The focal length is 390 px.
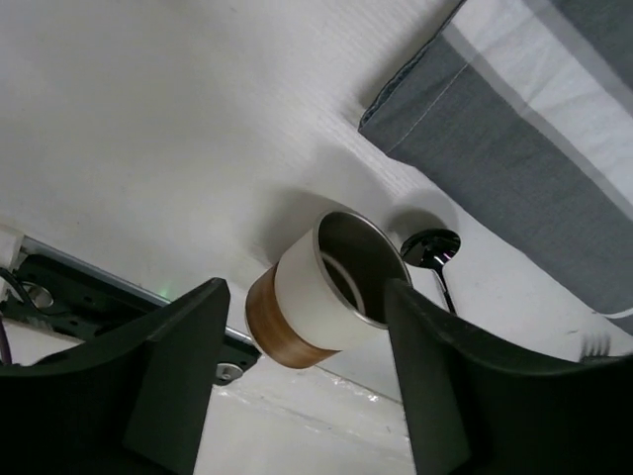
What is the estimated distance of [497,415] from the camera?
57 millimetres

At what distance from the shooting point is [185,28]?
0.173 metres

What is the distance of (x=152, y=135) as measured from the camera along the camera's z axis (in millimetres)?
210

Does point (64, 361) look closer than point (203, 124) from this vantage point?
Yes

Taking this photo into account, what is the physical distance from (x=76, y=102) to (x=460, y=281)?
0.863 ft

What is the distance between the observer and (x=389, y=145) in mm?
192

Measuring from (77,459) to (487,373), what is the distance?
6.8 centimetres

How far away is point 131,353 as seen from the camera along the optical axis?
0.254ft

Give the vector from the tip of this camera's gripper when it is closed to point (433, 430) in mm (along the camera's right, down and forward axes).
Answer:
(32, 27, -61)

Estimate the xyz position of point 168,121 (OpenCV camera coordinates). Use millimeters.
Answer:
(-80, -65, 205)

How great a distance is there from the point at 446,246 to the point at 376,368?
17.4 centimetres

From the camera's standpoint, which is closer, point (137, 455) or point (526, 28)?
point (137, 455)

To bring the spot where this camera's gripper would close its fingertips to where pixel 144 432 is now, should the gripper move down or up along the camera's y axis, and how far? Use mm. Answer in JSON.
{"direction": "down", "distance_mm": 24}

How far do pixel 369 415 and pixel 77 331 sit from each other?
307 mm

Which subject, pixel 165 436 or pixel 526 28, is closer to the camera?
pixel 165 436

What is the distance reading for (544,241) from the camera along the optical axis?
0.243 meters

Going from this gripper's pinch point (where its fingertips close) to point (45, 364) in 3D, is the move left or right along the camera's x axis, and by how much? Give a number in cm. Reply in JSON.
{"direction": "left", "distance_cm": 4.3}

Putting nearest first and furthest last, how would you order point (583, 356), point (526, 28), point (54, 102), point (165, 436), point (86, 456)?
point (86, 456) < point (165, 436) < point (526, 28) < point (54, 102) < point (583, 356)

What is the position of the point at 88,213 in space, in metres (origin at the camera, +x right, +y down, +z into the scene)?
(-0.150, -0.019, 0.250)

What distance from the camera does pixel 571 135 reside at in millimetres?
194

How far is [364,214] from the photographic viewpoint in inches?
9.54

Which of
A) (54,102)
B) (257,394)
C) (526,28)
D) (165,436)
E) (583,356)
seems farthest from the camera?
(257,394)

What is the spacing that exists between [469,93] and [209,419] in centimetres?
44.8

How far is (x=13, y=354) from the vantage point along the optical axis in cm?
37.7

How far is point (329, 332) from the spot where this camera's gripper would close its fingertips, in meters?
0.055

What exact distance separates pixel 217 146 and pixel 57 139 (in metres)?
0.089

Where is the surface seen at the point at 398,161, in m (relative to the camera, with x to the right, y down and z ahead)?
(0.044, -0.045, 0.216)
